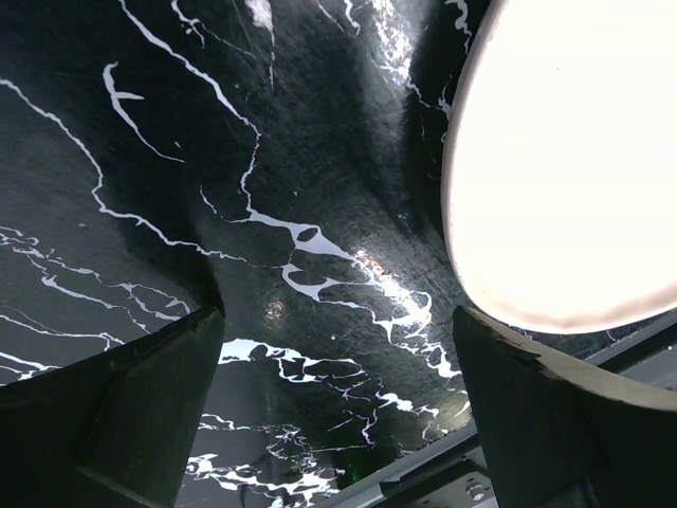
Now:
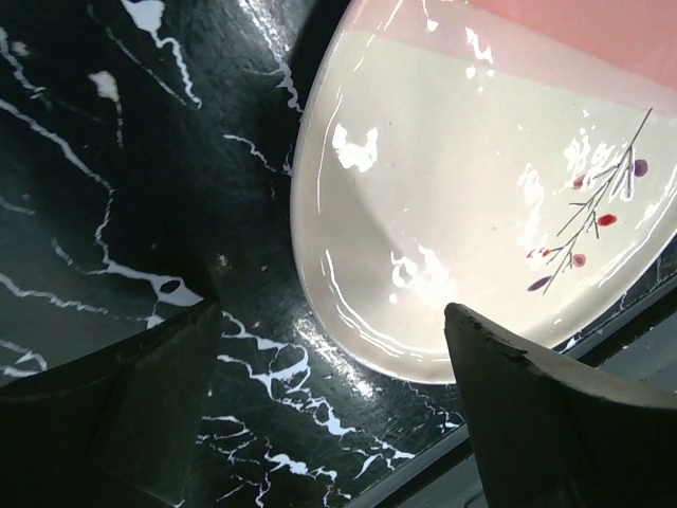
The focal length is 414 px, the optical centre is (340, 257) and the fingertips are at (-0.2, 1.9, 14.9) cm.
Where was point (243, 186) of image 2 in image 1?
[393, 125]
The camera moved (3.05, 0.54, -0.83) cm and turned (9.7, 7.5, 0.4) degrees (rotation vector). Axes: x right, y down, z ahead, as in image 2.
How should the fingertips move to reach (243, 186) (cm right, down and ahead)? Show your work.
In image 1: (393, 125)
Lens distortion: small
Corrected for the turn = (393, 125) rotated by (-9.7, -7.5, -0.4) degrees = (337, 200)
Parallax in x = 337 - 243 = 94 px
Pixels from centre = 337 - 340 = -3 px
Depth = (focal length × move right - pixels from centre × move ahead) / parallax = (414 × 3.05 - (-3) × (-0.83)) / 94 = (1262.7 - 2.49) / 94 = 1260.21 / 94 = 13.4 cm
Right of the camera = (x - centre x) × depth / focal length = (243 - 340) × 13.4 / 414 = -3.1 cm
Down from the camera = (y - centre y) × depth / focal length = (186 - 257) × 13.4 / 414 = -2.3 cm
Offset = (right, down, depth) - fingertips = (-3.1, -2.3, 13.4) - (-0.2, 1.9, 14.9) = (-2.9, -4.2, -1.5) cm
Between the fingers? no
